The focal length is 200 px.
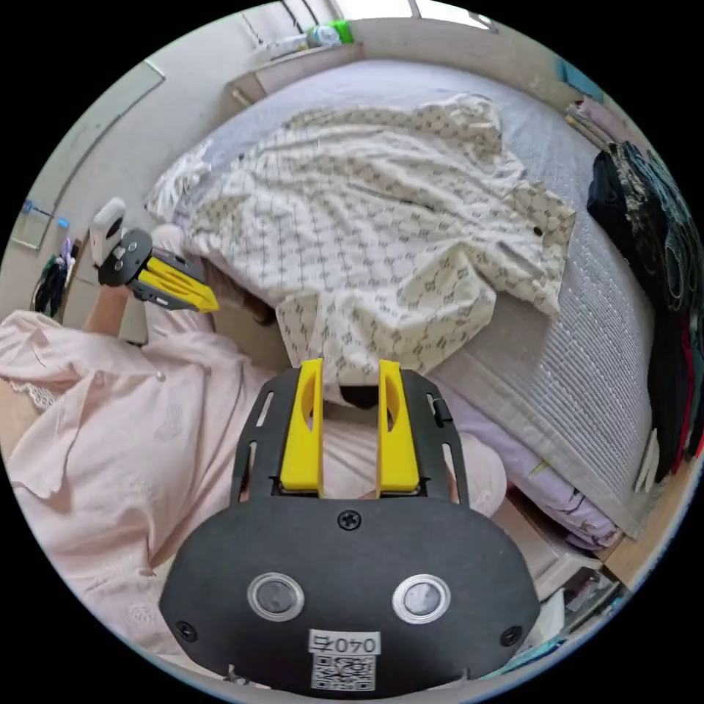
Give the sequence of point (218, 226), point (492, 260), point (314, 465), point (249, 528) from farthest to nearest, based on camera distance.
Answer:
point (218, 226), point (492, 260), point (314, 465), point (249, 528)

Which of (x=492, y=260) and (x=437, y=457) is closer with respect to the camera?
(x=437, y=457)

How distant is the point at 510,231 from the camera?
0.203 m

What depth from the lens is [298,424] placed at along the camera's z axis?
0.076 metres

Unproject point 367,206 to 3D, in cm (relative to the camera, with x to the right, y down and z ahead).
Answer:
(2.1, -21.7, 24.7)

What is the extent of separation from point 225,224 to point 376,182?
267 millimetres

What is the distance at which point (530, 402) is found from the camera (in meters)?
0.198

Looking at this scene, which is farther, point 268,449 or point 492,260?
point 492,260

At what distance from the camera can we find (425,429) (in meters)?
0.075

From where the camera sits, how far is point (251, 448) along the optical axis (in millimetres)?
68

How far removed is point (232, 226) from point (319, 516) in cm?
40.6

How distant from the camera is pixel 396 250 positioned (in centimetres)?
23.5

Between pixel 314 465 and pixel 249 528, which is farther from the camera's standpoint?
pixel 314 465

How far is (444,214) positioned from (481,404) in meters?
0.251

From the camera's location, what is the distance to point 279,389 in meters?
0.091

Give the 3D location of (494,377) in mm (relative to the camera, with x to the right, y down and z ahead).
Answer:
(172, 22, 214)

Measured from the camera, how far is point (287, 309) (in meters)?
0.251

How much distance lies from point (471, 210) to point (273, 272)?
288 mm

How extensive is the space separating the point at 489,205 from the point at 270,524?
0.377 meters

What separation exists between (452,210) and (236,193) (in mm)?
381

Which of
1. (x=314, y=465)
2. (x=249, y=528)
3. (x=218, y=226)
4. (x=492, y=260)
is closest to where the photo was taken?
(x=249, y=528)

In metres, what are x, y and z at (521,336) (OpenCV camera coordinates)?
(0.213, -0.028, 0.208)

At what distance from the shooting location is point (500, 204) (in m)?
0.201
